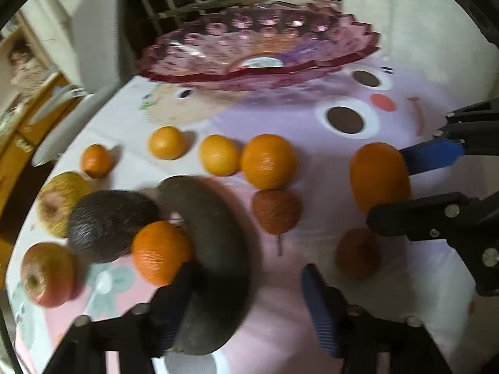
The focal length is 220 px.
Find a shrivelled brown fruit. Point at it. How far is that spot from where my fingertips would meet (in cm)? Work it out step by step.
Where the fingertips would meet: pixel (245, 270), depth ≈ 13.1 cm
Shrivelled brown fruit: pixel (276, 210), depth ≈ 12.5 cm
Ahead = object depth − fingertip depth = 12.5 − 13.1 = -0.6 cm
Right of the fingertips ≈ 1.8 cm
Down from the fingertips ≈ -3.7 cm
Distance = √(ahead² + right² + down²) = √((-0.6)² + 1.8² + (-3.7)²) = 4.2 cm
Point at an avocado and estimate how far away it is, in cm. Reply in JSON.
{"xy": [112, 225], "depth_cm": 12.5}
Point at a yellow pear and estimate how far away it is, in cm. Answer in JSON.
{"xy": [61, 203], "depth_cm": 14.3}
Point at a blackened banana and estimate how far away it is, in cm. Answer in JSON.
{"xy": [209, 257], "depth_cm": 12.0}
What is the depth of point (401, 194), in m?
0.09
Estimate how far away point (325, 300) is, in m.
0.08
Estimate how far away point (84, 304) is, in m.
0.15
